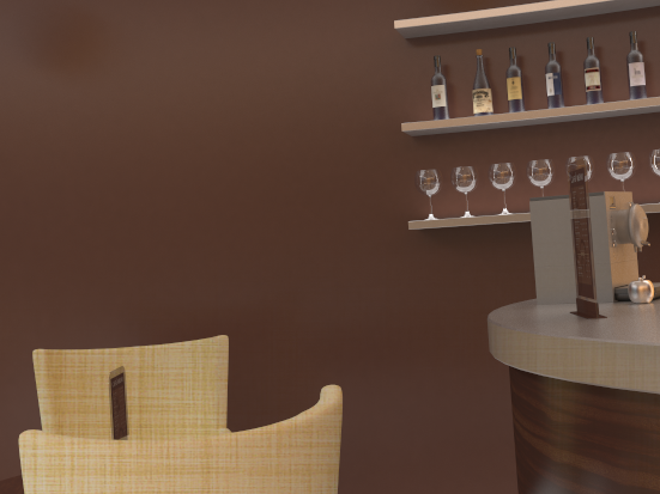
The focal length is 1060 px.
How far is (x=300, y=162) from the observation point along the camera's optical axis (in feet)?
16.0

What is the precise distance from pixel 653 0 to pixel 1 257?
3090 mm

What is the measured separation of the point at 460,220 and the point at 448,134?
0.47m

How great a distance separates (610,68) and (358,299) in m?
1.50

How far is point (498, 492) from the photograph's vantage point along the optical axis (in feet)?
15.5

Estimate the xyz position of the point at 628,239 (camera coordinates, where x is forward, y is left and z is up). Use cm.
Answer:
(332, -93, 2)

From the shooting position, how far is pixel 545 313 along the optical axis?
298cm

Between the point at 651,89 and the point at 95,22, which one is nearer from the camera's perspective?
the point at 651,89

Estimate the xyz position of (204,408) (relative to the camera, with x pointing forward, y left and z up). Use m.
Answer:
(4.07, 0.48, -0.61)

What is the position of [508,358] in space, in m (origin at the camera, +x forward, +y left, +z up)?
(2.68, -0.45, -0.28)

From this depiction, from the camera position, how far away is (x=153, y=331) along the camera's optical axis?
16.2 feet

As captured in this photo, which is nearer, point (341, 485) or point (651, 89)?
point (651, 89)

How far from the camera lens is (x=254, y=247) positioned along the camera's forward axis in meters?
4.90

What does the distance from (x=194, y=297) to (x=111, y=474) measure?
294cm

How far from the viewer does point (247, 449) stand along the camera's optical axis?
2.06m

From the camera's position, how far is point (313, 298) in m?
4.87

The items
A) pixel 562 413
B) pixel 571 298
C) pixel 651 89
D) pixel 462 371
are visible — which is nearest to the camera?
pixel 562 413

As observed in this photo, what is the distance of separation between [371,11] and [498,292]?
4.58 ft

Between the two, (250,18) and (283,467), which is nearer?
(283,467)

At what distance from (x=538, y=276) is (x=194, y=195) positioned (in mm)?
2034

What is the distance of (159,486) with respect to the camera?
2.00 m

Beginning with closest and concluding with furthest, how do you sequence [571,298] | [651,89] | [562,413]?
[562,413]
[571,298]
[651,89]

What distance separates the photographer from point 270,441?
6.87 ft
